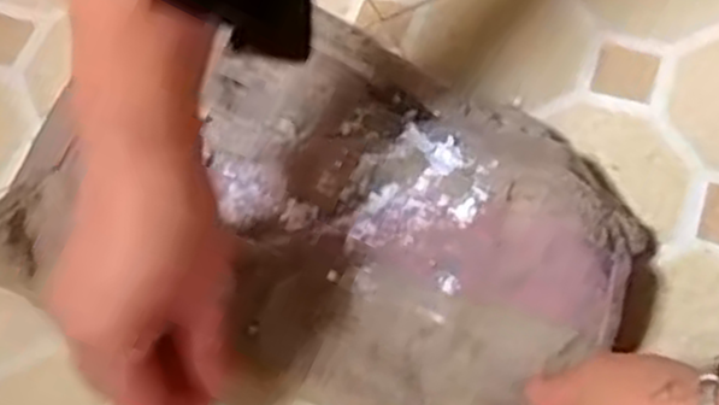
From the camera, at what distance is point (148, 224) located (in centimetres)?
36.8

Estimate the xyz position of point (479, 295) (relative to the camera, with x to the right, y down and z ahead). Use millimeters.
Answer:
(55, 43, 438)

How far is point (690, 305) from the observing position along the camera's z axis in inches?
17.49

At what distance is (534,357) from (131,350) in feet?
0.56

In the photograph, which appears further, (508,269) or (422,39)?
(422,39)

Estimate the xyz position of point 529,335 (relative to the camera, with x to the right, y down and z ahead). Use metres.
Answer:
(0.077, 0.060, 0.427)

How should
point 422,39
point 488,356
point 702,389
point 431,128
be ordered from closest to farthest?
point 702,389
point 488,356
point 431,128
point 422,39

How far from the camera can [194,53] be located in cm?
36.2

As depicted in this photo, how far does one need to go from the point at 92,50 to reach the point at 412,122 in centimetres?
17.7

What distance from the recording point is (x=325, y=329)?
457mm

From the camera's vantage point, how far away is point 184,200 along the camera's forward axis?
370mm

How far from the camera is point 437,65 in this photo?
1.739ft

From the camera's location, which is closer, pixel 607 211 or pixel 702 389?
pixel 702 389

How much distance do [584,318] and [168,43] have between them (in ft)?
0.69

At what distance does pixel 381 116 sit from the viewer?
19.27 inches

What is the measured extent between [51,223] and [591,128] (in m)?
0.28

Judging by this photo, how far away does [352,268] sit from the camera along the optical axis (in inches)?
18.32

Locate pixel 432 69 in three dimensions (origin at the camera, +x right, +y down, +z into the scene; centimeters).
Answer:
(4.0, -7.3, 52.8)

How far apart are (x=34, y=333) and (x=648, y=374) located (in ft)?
0.97

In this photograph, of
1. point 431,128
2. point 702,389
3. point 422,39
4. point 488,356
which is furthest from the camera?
point 422,39

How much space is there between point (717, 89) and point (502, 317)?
0.18 meters

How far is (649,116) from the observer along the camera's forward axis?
0.49 meters

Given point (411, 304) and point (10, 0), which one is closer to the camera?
point (411, 304)
